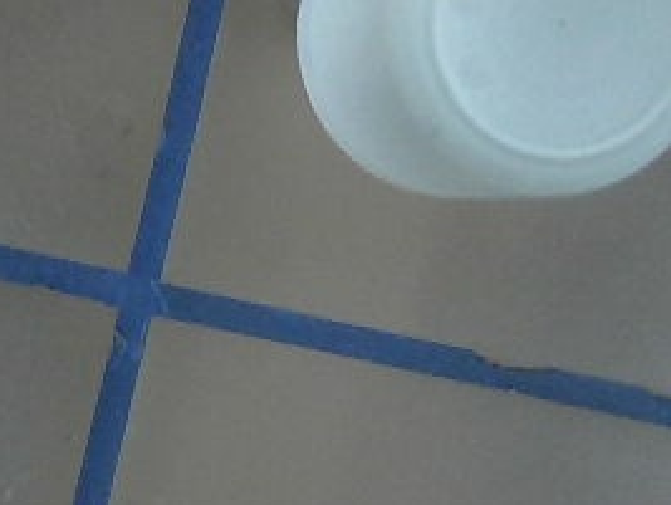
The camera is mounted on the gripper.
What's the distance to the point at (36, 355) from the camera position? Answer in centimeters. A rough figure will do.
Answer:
roughly 35 centimetres
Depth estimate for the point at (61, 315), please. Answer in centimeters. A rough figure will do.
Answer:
roughly 35 centimetres
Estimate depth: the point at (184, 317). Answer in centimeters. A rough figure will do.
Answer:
roughly 35 centimetres
